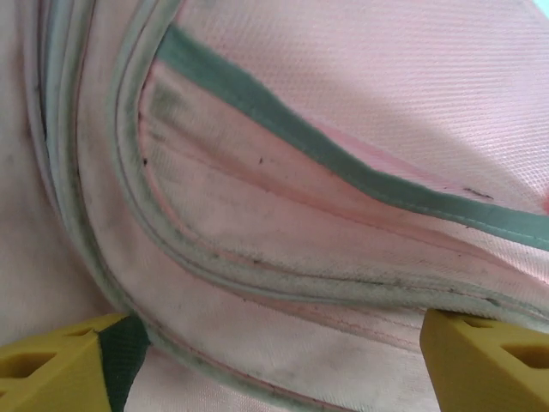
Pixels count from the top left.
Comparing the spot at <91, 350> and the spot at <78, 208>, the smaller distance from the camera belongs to the spot at <91, 350>.
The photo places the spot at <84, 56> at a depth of 8.6 cm.
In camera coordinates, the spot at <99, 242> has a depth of 10.0 cm.
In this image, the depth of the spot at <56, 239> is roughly 9.8 cm.
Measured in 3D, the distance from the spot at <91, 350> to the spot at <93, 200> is 4.2 cm.
